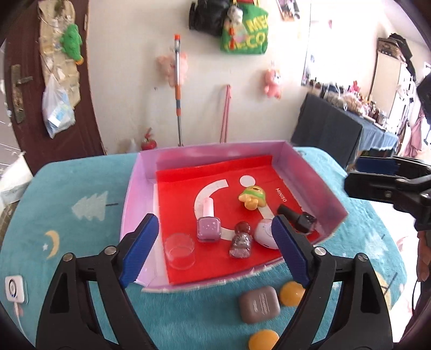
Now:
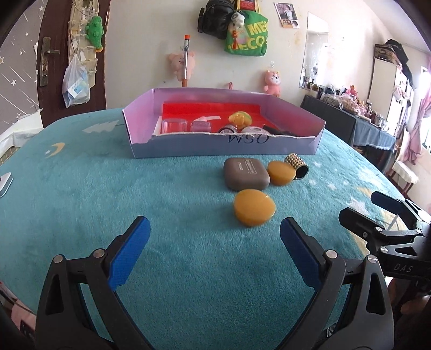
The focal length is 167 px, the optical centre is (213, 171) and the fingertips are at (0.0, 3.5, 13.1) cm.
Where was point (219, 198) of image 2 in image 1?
[236, 331]
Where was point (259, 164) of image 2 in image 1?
[272, 297]
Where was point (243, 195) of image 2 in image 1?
[257, 339]
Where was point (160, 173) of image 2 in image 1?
[179, 309]
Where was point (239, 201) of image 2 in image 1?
[253, 344]
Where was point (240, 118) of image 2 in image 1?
[253, 203]
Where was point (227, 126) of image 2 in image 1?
[239, 236]
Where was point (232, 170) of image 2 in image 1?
[247, 311]
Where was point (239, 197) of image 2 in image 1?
[253, 340]
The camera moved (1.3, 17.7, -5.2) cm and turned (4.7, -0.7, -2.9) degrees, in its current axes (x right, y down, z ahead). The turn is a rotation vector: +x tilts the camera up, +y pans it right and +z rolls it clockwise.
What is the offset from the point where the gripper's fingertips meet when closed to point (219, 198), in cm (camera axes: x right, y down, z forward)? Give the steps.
In image 1: (236, 331)
Lens distortion: too large to triangulate
Estimated depth: about 16.3 cm
Right of the camera = (x - centre x) * depth / focal length = (219 - 213) * 16.3 / 167 = 0.6 cm
Down from the camera = (y - centre y) * depth / focal length = (198 - 171) * 16.3 / 167 = 2.6 cm
Offset = (right, down, depth) - fingertips = (0.6, 2.6, 16.3) - (0.0, 3.5, 13.1) = (0.6, -0.9, 3.2) cm
Would the fingertips close on that exact spot? no
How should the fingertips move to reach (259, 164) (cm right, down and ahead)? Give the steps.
In image 1: (272, 297)
Lens distortion: too large to triangulate
Estimated depth: about 19.0 cm
Right of the camera = (x - centre x) * depth / focal length = (259 - 213) * 19.0 / 167 = 5.2 cm
Down from the camera = (y - centre y) * depth / focal length = (164 - 171) * 19.0 / 167 = -0.8 cm
Offset = (right, down, depth) - fingertips = (5.2, -0.8, 19.0) - (0.0, 3.5, 13.1) = (5.2, -4.3, 5.9) cm
Would the fingertips close on that exact spot? no
